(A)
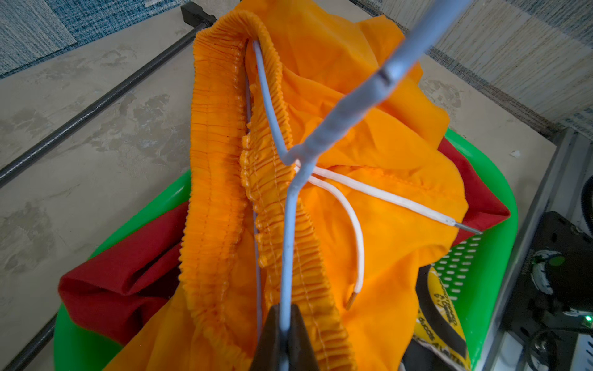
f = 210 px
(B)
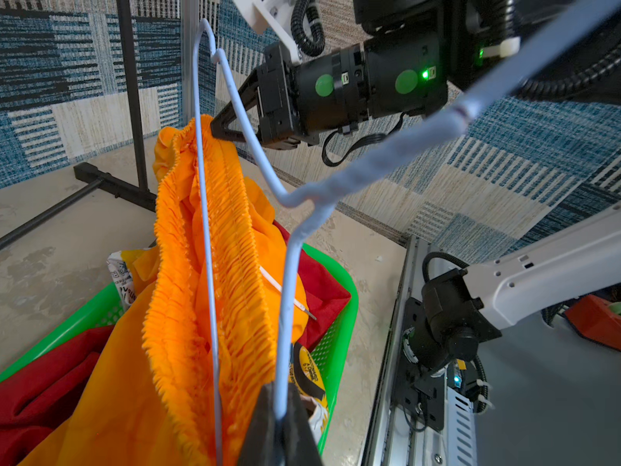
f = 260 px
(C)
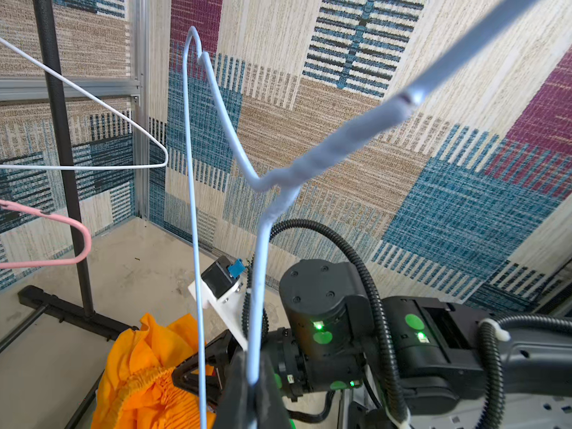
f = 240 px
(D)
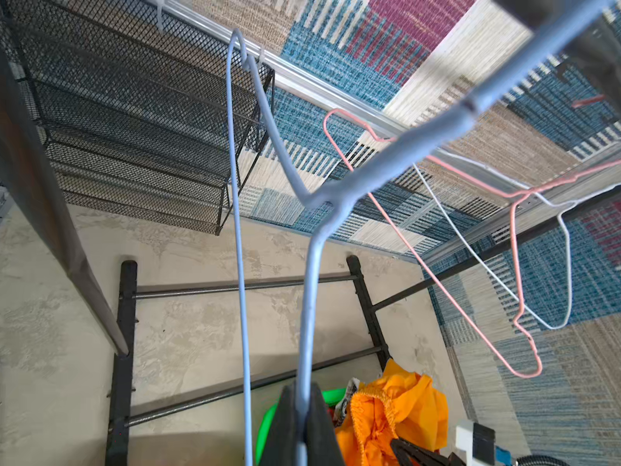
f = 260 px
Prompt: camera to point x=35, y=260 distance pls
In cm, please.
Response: 41.9

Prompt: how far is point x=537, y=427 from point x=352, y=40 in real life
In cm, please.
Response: 90.4

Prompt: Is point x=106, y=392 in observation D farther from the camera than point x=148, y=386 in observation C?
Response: Yep

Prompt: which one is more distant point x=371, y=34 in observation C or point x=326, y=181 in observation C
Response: point x=326, y=181 in observation C

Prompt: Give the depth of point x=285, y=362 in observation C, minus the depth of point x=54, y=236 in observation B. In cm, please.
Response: -11.7

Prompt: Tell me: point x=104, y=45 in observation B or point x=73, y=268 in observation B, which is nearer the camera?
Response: point x=73, y=268 in observation B

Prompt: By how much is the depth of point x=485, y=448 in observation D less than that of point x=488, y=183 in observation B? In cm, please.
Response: 22.5

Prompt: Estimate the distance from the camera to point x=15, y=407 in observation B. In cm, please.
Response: 17.5

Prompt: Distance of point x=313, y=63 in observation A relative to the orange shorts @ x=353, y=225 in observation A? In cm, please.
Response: 11.9

